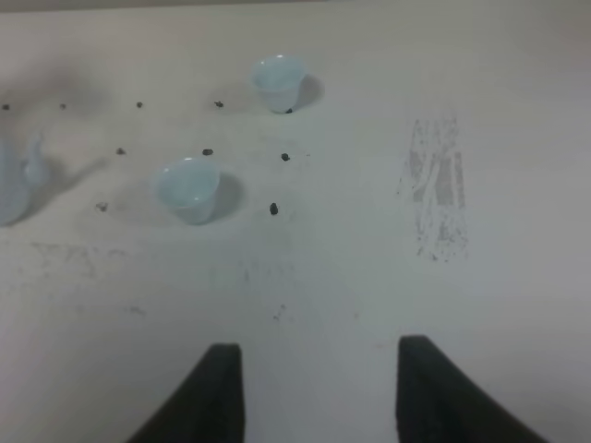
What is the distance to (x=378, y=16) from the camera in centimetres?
67.2

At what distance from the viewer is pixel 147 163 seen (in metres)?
0.544

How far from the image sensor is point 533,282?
1.352ft

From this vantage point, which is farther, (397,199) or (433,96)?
(433,96)

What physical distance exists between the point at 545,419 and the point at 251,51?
1.610 feet

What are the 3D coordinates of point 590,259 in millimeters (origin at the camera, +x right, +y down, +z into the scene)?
(222, 26, 420)

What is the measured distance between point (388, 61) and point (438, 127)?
0.399 ft

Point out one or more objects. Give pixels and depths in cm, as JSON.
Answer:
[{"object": "teapot", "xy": [17, 185], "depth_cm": 54.2}]

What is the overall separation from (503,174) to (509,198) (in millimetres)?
28

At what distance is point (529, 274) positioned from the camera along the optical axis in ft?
1.368

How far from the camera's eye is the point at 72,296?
0.451 m

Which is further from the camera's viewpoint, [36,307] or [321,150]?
[321,150]

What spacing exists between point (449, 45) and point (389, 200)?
0.240 m

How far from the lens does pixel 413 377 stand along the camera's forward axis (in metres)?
0.102

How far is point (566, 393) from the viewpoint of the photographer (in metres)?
0.357

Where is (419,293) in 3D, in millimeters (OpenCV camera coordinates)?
(94, 51, 417)

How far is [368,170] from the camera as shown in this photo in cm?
50.5

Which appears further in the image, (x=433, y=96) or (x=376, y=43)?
(x=376, y=43)
